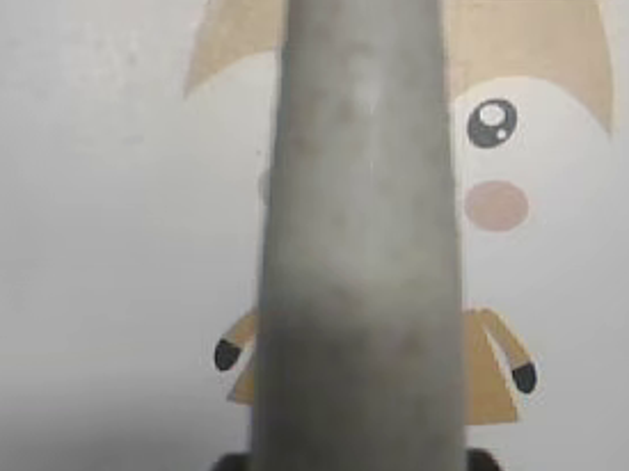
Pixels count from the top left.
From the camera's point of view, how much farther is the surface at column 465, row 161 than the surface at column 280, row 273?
147 millimeters.

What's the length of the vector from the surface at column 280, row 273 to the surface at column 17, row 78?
159 millimeters.

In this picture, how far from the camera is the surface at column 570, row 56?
234 millimeters.

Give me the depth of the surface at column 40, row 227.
232 millimeters.

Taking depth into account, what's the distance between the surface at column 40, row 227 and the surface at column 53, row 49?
36 millimeters.

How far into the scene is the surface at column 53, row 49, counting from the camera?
231 millimeters.

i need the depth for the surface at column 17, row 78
231 millimeters.

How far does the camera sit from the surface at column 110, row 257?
232 millimeters.

